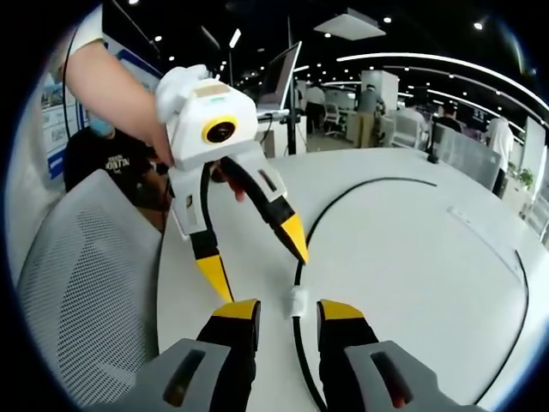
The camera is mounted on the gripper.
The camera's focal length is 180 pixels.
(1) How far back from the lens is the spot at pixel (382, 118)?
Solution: 273.5cm.
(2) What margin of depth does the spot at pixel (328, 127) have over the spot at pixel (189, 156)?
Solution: 383.8cm.
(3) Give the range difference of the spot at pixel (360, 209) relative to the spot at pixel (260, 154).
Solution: 13.2cm.
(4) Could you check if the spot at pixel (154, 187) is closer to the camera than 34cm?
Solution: No.
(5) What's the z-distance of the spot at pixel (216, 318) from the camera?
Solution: 7.7cm.
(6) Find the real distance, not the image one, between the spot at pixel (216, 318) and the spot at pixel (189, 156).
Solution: 11.9cm.
